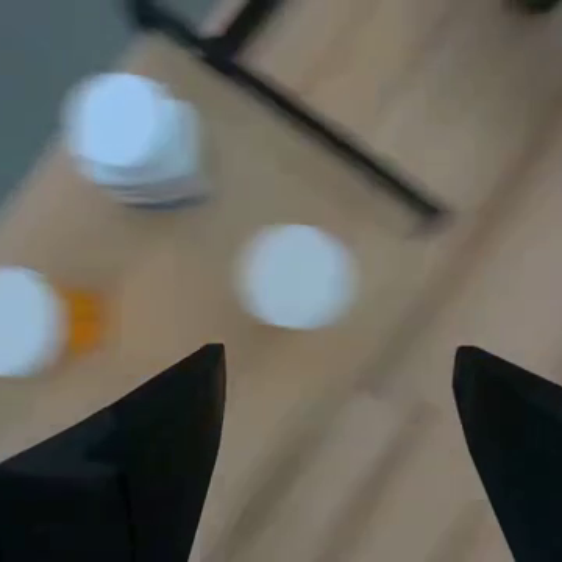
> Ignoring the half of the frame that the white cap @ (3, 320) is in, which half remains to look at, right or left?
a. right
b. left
a.
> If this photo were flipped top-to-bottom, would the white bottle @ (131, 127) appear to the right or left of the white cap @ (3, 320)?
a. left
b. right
b.
